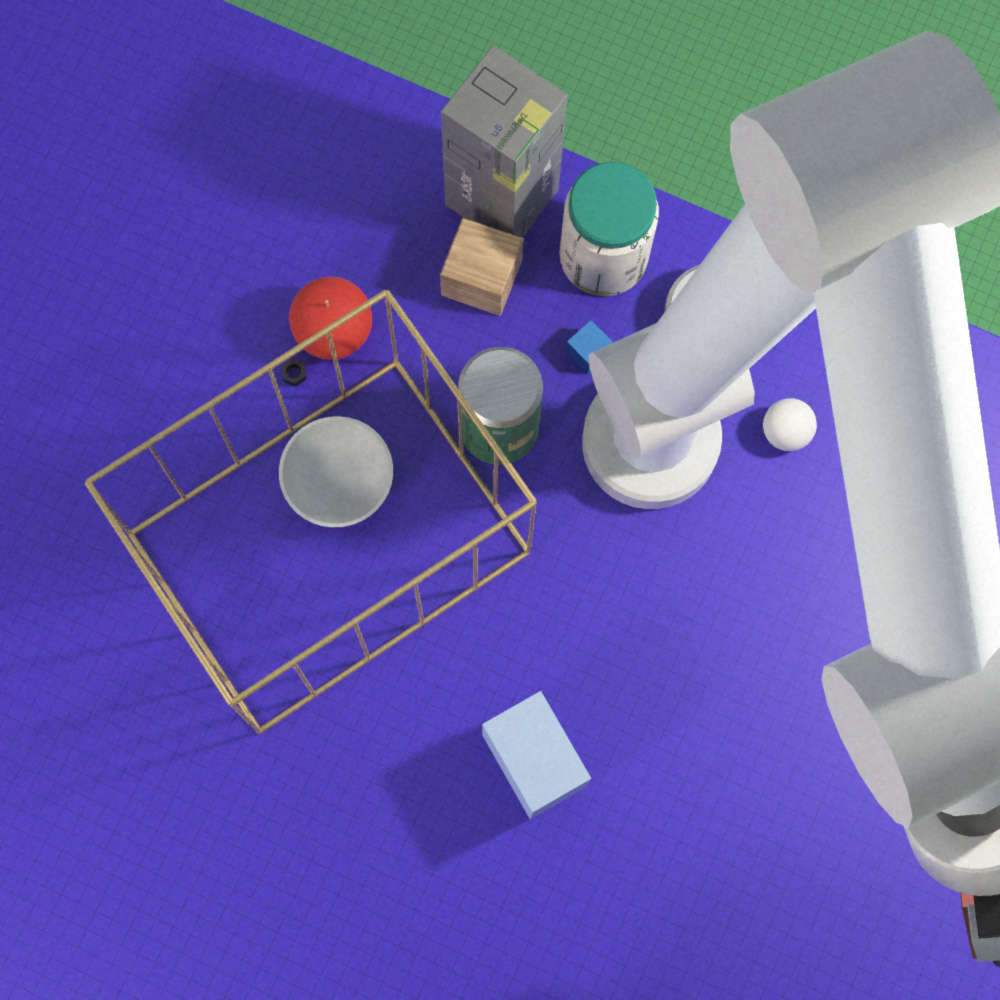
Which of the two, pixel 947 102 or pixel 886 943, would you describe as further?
pixel 886 943

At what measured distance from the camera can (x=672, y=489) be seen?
1556 mm

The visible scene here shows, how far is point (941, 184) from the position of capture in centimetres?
82.7

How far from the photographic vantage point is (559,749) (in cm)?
146.4

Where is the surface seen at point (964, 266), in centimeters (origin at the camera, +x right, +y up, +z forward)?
(58.4, 29.4, 240.4)

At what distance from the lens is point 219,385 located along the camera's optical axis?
5.282 ft

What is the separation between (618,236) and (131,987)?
703 mm

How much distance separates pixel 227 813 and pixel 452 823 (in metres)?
0.180

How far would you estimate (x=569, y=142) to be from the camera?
243.8 centimetres

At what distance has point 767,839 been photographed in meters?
1.526

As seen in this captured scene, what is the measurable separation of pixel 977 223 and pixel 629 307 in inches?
37.32

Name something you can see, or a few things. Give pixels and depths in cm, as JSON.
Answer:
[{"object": "block", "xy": [586, 344], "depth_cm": 159.2}]

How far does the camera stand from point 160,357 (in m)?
1.615

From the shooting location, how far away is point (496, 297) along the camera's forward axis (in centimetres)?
158.3

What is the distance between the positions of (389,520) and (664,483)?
0.229 meters

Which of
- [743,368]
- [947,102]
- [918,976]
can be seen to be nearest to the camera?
[947,102]

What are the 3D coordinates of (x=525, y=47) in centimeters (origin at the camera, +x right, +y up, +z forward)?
(3.3, 58.4, 246.8)

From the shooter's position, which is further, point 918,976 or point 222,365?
point 222,365
